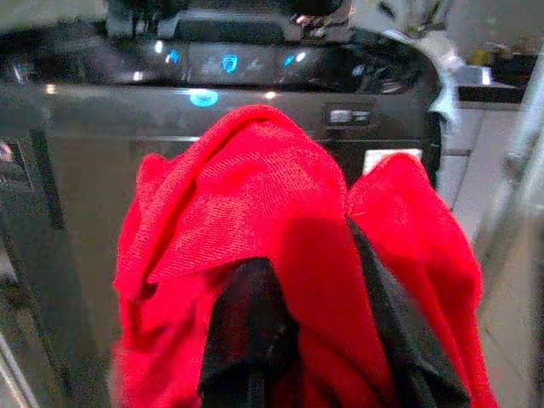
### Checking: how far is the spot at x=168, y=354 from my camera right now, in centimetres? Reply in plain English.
The spot at x=168, y=354 appears at a camera distance of 10.6 centimetres.

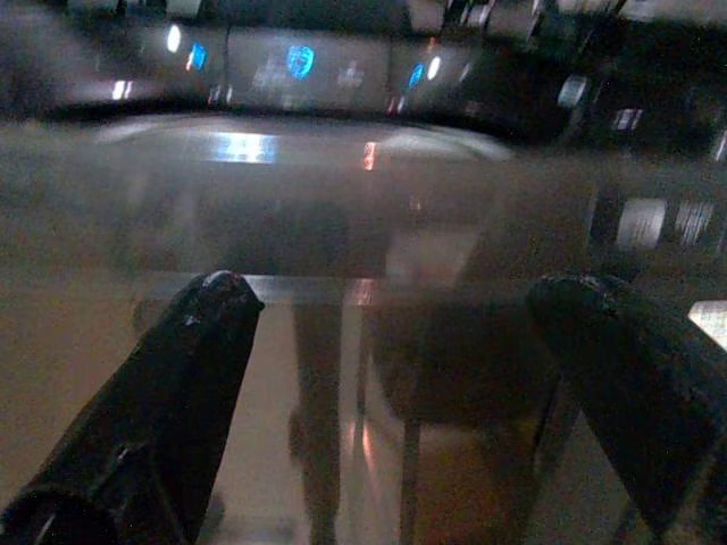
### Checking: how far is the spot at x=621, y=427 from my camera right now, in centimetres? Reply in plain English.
The spot at x=621, y=427 appears at a camera distance of 7.9 centimetres.

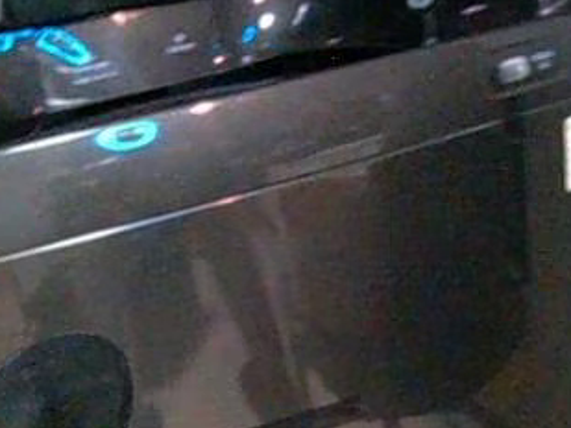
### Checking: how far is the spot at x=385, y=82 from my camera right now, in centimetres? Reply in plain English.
The spot at x=385, y=82 appears at a camera distance of 36.4 centimetres.

